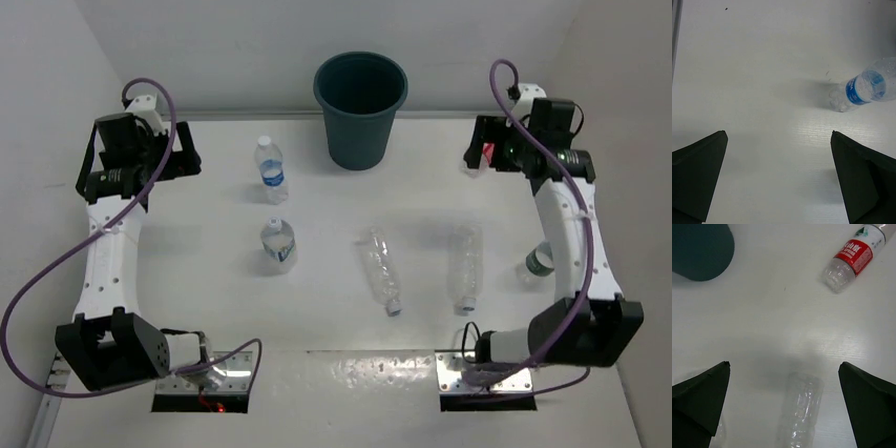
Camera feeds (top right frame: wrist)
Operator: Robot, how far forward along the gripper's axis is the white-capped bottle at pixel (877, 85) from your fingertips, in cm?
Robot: 11.6 centimetres
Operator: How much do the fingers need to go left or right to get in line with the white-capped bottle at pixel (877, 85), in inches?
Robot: 5.6 inches to the right
